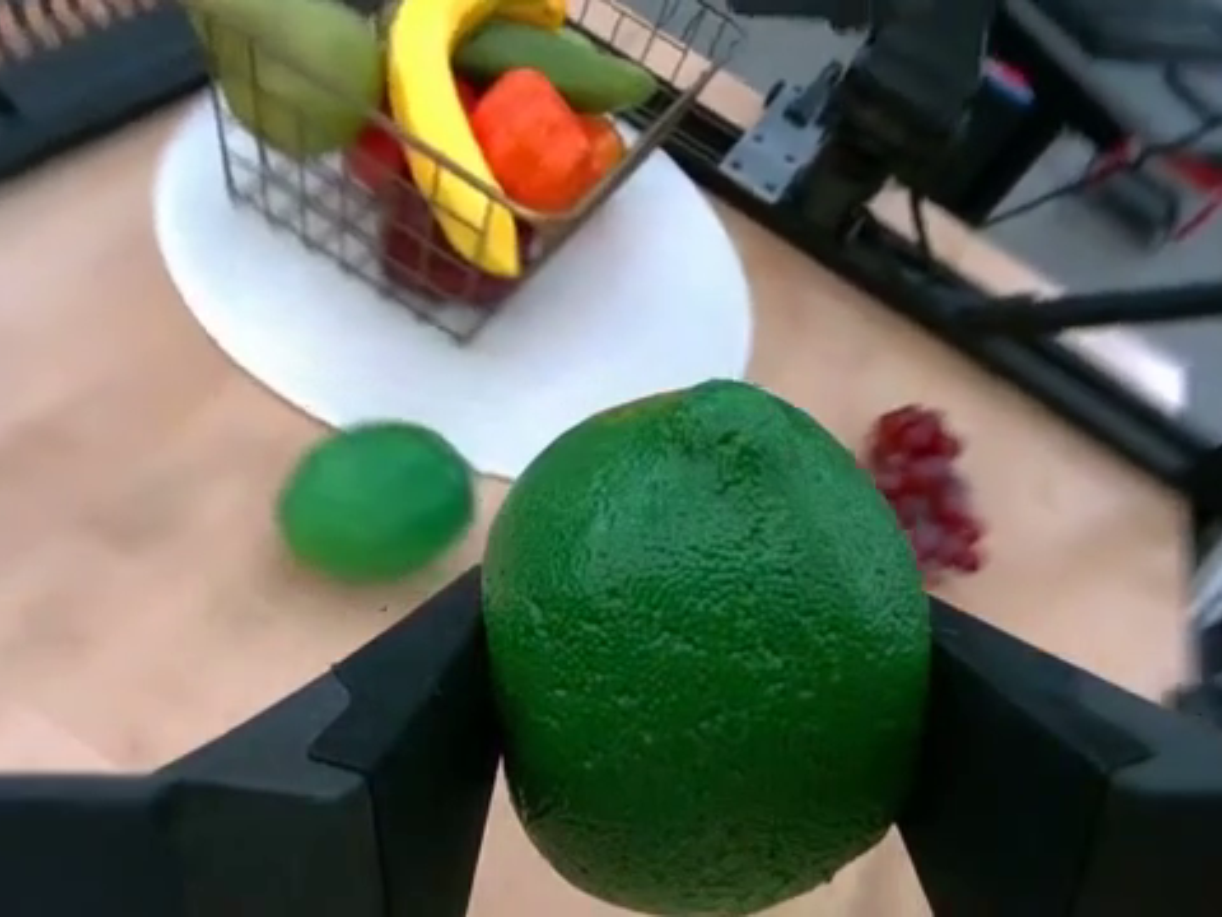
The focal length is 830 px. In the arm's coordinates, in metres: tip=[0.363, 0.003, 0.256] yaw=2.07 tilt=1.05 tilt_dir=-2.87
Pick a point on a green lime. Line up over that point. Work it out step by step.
Green lime: at (706, 635)
Where the gripper would land: (673, 610)
Gap right in the image ≈ -0.010 m, after correcting for the viewing angle (in raw pixels, the point is right of the landing spot)
Gap up in the image ≈ -0.018 m
Image right, in the arm's axes = (cos(yaw), sin(yaw)) = (cos(2.07), sin(2.07)) = (-0.479, 0.878)
Image up, in the arm's axes = (-sin(yaw), cos(yaw)) = (-0.878, -0.479)
Move = gap right × image right + gap up × image up = -0.010 × (-0.479, 0.878) + (-0.018) × (-0.878, -0.479) = (0.021, 0.000) m
Goal = tip + move = (0.363, 0.003) + (0.021, 0.000) = (0.384, 0.003) m
Length of the move = √(0.021² + 0.000²) = 0.021 m
Already lined up (within 0.02 m)? 0.021 ≥ 0.02, so no
